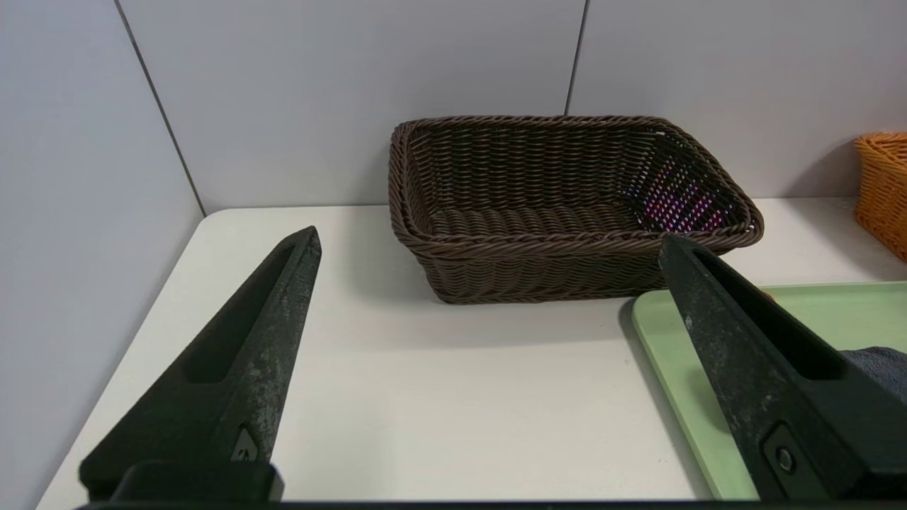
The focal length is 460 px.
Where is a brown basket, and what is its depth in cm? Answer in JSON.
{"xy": [567, 212], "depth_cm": 51.1}
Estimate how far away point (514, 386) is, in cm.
35.3
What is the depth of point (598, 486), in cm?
29.7
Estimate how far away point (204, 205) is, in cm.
51.7
